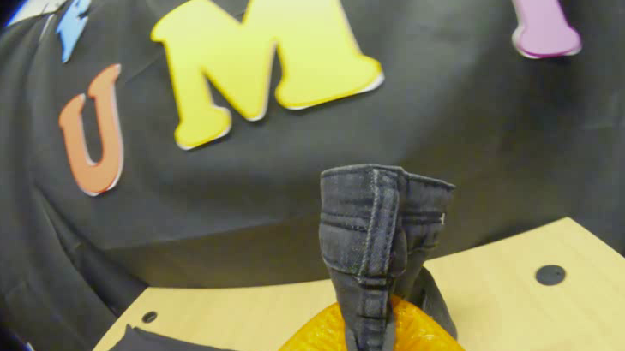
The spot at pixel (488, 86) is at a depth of 0.38 m.
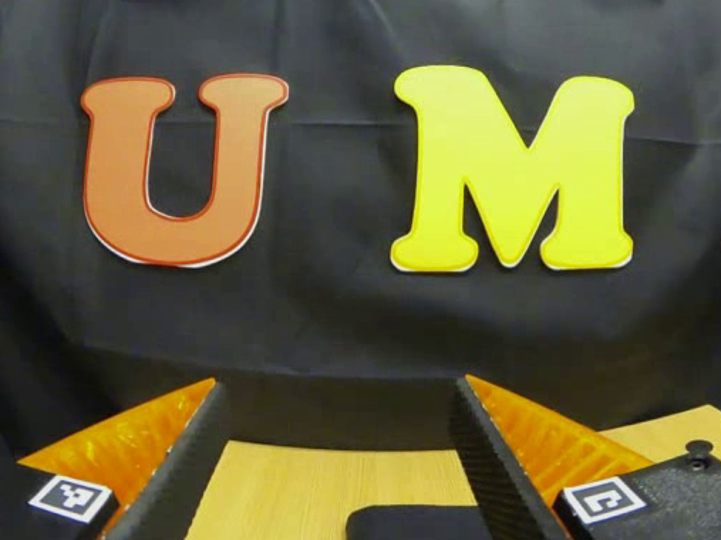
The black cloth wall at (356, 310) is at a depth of 0.61 m.
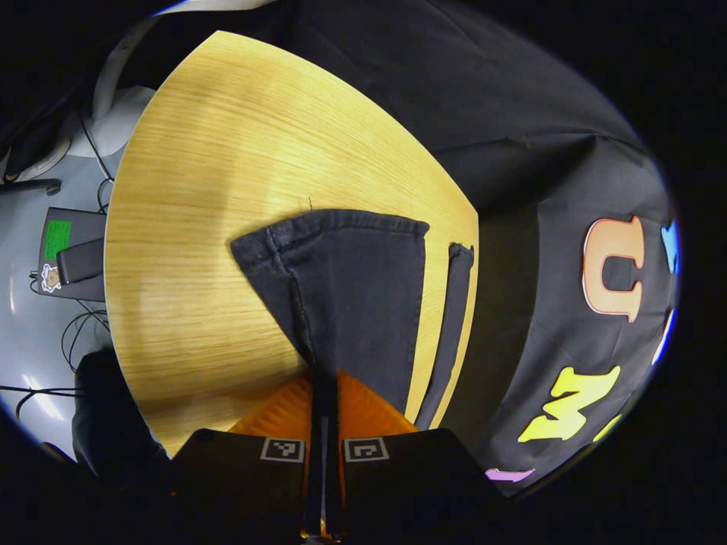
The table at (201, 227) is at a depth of 0.08 m.
